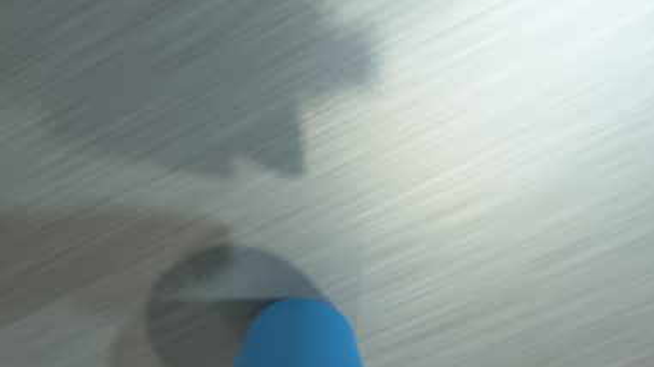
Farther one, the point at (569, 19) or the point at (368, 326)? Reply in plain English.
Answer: Between the point at (569, 19) and the point at (368, 326), the greater distance from the camera belongs to the point at (368, 326).
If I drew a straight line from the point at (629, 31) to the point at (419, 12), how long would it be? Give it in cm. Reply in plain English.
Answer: The Euclidean distance from the point at (629, 31) to the point at (419, 12) measures 8.3cm.
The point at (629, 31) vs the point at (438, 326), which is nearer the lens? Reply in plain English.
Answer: In this photo, of the point at (629, 31) and the point at (438, 326), the one closer to the camera is the point at (629, 31).
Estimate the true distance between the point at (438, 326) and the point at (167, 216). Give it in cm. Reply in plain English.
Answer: The vector from the point at (438, 326) to the point at (167, 216) has a length of 13.6cm.
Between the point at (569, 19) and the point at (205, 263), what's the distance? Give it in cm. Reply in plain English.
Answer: A string stretched from the point at (569, 19) to the point at (205, 263) would measure 18.4cm.
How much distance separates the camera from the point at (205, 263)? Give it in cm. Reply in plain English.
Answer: From the look of it, the point at (205, 263) is 27.7cm from the camera.
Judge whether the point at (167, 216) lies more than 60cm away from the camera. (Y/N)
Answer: N
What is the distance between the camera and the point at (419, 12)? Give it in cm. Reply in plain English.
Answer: Looking through the camera, the point at (419, 12) is about 23.9cm away.
